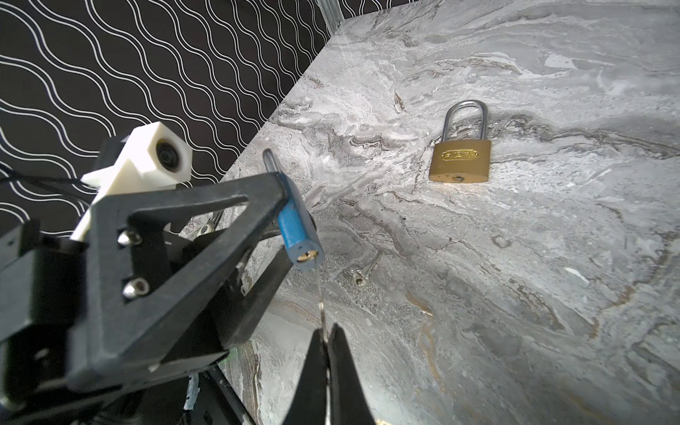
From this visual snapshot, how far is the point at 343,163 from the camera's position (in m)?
0.36

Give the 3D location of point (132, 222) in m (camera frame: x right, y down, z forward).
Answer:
(-0.081, 0.006, 0.099)

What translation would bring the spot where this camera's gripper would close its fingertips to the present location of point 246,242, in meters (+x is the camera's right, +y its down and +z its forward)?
(-0.032, -0.037, 0.001)

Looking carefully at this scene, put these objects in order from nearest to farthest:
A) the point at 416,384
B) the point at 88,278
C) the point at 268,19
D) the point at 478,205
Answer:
the point at 88,278
the point at 416,384
the point at 478,205
the point at 268,19

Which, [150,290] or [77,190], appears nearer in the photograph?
[150,290]

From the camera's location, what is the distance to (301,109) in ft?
1.61

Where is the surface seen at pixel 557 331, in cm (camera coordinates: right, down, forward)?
(16.6, 8.4, 17.1)

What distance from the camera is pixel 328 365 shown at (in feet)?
0.24

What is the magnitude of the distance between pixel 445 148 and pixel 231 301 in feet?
0.85

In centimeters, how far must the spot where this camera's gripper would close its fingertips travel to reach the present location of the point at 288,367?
18.2

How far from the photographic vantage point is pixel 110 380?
3.13 inches

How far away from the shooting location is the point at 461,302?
0.20 m

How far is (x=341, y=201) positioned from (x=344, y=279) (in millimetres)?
100

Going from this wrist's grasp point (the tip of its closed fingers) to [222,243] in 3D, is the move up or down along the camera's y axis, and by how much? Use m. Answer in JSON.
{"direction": "up", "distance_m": 0.037}

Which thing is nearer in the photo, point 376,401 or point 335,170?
point 376,401

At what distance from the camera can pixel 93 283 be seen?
0.08m

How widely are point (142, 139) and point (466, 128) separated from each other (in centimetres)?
32.5

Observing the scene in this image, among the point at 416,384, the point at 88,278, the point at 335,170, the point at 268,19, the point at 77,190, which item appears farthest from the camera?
the point at 268,19

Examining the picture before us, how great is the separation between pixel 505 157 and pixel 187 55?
1.763 ft

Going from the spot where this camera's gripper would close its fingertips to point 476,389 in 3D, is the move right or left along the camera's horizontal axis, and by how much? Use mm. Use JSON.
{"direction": "right", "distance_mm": 110}

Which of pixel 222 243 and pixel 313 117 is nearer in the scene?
pixel 222 243

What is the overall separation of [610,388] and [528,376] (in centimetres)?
4.0

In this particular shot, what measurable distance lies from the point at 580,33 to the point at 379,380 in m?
0.43

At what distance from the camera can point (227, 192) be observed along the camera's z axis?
4.04 inches

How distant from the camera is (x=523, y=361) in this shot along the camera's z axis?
17.1 cm

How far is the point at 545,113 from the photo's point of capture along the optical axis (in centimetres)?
25.7

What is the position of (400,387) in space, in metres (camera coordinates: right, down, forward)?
(0.059, 0.138, 0.194)
